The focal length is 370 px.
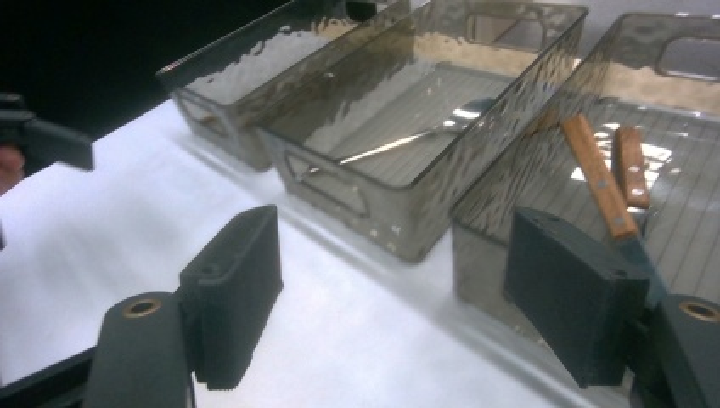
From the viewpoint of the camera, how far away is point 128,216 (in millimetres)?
359

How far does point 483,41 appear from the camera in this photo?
1.292 feet

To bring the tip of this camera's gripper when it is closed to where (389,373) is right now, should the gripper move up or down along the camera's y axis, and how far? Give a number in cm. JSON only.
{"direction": "down", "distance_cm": 9.2}

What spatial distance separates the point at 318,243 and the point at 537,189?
0.174 metres

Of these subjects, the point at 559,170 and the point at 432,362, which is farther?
the point at 559,170

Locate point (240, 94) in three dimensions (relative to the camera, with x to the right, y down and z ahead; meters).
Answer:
(-0.155, -0.142, 0.479)

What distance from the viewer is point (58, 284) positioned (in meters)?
0.312

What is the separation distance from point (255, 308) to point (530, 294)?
0.209ft

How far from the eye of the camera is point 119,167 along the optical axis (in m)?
0.422

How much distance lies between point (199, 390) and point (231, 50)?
373 mm

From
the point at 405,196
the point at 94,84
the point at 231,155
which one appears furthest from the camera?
the point at 94,84

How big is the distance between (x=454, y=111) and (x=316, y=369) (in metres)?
0.274

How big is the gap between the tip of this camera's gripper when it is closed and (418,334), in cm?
13.9

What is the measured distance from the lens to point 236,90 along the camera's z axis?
472mm

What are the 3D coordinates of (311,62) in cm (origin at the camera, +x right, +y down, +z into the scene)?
(-4.6, -13.5, 35.2)

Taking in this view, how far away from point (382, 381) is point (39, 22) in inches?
23.11

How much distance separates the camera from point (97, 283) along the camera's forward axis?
1.004 feet

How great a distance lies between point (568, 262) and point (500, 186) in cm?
16.0

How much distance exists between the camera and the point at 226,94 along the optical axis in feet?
1.526

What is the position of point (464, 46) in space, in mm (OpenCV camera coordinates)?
(118, -176, 412)

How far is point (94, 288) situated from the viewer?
0.993 feet

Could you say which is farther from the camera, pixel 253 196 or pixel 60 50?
pixel 60 50

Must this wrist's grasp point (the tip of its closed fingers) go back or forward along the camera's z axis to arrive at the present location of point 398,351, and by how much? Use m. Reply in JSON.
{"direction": "forward", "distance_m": 0.110}

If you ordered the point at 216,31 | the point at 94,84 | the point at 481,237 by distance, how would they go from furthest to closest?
the point at 216,31
the point at 94,84
the point at 481,237

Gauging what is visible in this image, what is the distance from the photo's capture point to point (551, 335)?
0.266 ft

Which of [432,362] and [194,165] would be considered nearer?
[432,362]

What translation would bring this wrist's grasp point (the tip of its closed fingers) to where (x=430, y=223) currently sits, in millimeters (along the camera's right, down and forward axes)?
(39, 7, 135)
